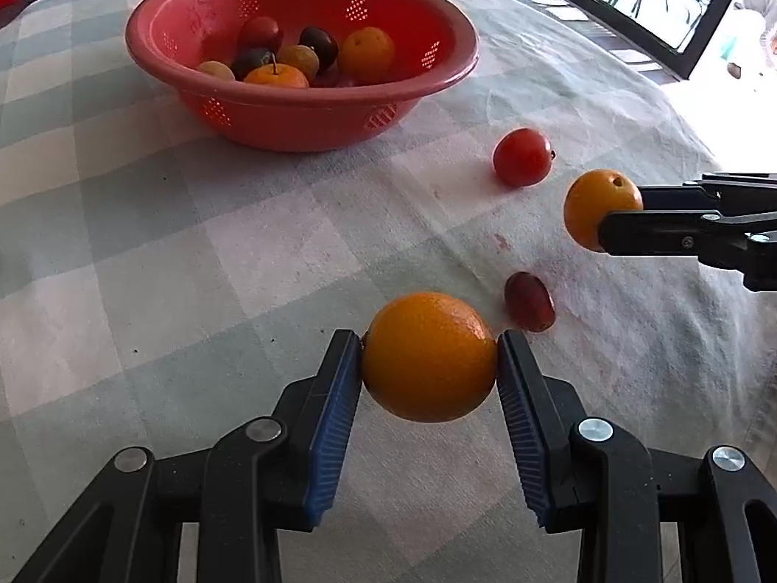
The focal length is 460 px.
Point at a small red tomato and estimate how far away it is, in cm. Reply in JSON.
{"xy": [521, 159], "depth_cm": 24.1}
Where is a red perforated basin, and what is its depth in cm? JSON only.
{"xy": [190, 23], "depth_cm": 23.6}
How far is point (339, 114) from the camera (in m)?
0.189
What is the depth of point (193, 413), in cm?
13.3
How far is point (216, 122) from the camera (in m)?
0.197
